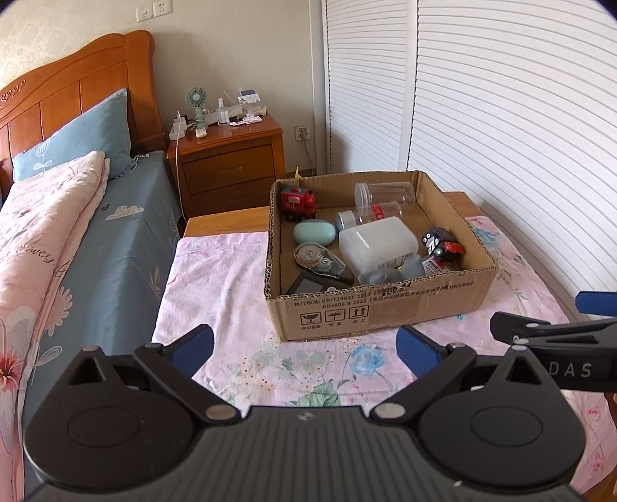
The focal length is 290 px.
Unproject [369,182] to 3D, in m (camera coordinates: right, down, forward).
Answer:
(0.104, -0.124, 0.450)

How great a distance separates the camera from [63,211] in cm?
59.5

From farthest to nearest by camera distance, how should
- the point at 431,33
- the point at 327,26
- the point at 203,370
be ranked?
1. the point at 327,26
2. the point at 431,33
3. the point at 203,370

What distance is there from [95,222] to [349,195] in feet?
2.449

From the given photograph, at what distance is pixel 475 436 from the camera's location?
0.147 ft

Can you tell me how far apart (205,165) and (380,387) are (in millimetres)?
1057

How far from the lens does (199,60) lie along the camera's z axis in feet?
3.494

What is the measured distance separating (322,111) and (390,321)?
1.421 metres

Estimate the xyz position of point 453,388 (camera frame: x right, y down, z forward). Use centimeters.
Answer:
(4.4, 3.9, 7.2)

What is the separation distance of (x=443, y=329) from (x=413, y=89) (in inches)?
27.40

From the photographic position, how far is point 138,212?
0.724 metres

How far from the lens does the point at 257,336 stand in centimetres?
32.0

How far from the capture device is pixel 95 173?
77.5 cm

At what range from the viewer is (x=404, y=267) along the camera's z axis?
0.297 m

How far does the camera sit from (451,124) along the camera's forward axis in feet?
1.958

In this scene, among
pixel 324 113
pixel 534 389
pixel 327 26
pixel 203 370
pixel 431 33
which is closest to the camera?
pixel 534 389

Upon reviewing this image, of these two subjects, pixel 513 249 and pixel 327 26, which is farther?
pixel 327 26

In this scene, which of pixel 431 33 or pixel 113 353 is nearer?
pixel 113 353

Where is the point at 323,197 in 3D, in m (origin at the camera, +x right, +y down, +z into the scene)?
(0.030, -0.101, 0.468)

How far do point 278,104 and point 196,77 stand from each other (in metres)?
0.457

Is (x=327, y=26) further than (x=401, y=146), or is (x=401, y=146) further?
(x=327, y=26)

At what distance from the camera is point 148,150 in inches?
42.05

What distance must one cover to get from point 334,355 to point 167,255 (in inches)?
28.87
